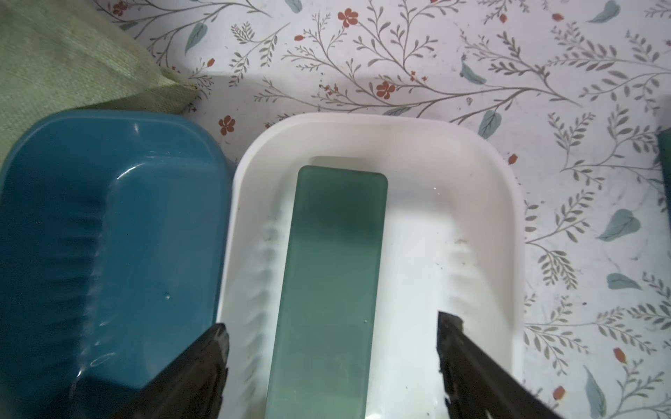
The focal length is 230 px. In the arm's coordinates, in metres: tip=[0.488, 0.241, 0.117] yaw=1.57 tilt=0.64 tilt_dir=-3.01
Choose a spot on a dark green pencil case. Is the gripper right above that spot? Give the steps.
Dark green pencil case: pixel (327, 283)
Going straight down, the gripper lands at: (344, 300)
Offset right in the picture ≈ -0.012 m
Offset up in the picture ≈ 0.011 m
Picture right, in the arm's axes = (cos(yaw), sin(yaw)) = (cos(1.57), sin(1.57)) = (0.001, 1.000)
Picture up, in the arm's axes = (-sin(yaw), cos(yaw)) = (-1.000, 0.001)
Move = offset right · picture right + offset up · picture up = -0.012 · (0.001, 1.000) + 0.011 · (-1.000, 0.001) = (-0.011, -0.012) m
Target = tip + move = (0.488, 0.241) + (-0.011, -0.012) = (0.477, 0.229) m
Length of the move = √((-0.011)² + (-0.012)²) = 0.016 m
Lined up (within 0.02 m)? 0.016 < 0.02, so yes
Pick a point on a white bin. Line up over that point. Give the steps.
White bin: pixel (482, 217)
Going straight down, the gripper lands at: (344, 300)
Offset right in the picture ≈ 0.091 m
Offset up in the picture ≈ 0.053 m
Picture right, in the arm's axes = (cos(yaw), sin(yaw)) = (cos(1.57), sin(1.57)) = (0.001, 1.000)
Picture up, in the arm's axes = (-sin(yaw), cos(yaw)) = (-1.000, 0.001)
Move = offset right · picture right + offset up · picture up = 0.091 · (0.001, 1.000) + 0.053 · (-1.000, 0.001) = (-0.053, 0.091) m
Target = tip + move = (0.488, 0.241) + (-0.053, 0.091) = (0.435, 0.332) m
Length of the move = √((-0.053)² + 0.091²) = 0.105 m
Already lined up (within 0.02 m)? 0.105 ≥ 0.02, so no
